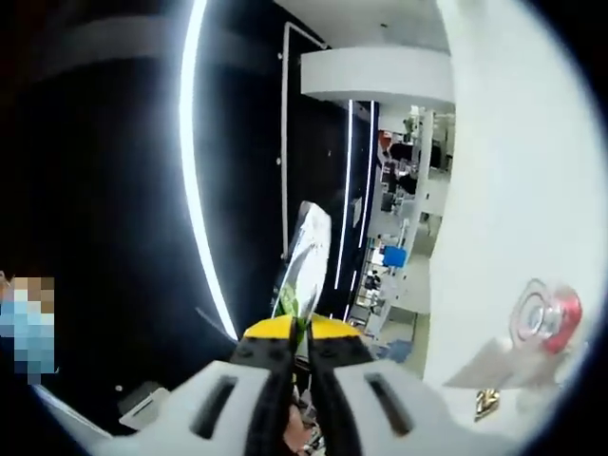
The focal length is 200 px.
Input: Give the depth of the surface at (224, 68) relative to the camera.
Output: 4.7 ft
Input: The surface at (198, 208): less than 7 ft from camera?
Output: yes
Input: State how much farther from the camera the surface at (335, 269) is than the surface at (241, 305).
Output: 8.3 ft
Input: In this picture, how far from the camera is the surface at (424, 237)?
Output: 9.7 ft
